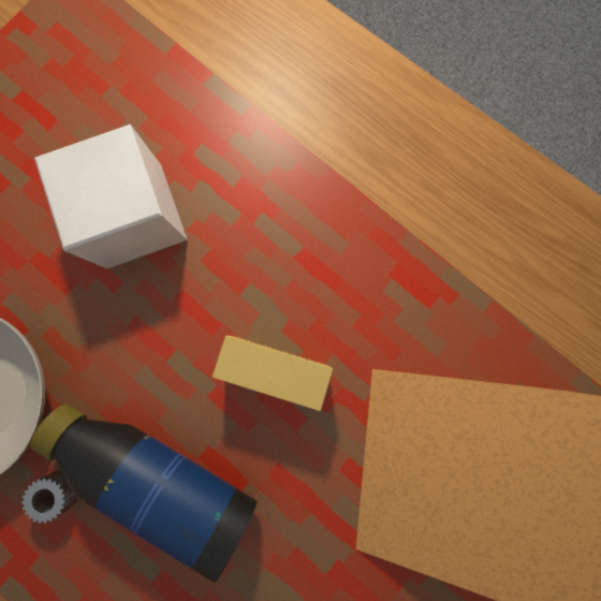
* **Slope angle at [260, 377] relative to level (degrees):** 0°
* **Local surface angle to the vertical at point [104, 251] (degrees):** 0°
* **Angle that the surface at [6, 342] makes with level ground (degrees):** 35°
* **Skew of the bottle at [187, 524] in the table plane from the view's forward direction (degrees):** 60°
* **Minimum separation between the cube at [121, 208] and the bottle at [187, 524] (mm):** 88 mm
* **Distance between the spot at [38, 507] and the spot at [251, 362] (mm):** 160 mm
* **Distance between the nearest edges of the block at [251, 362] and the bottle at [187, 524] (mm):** 52 mm
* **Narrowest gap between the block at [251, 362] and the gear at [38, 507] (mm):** 115 mm
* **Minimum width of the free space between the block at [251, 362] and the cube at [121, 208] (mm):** 75 mm
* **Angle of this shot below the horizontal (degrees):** 84°
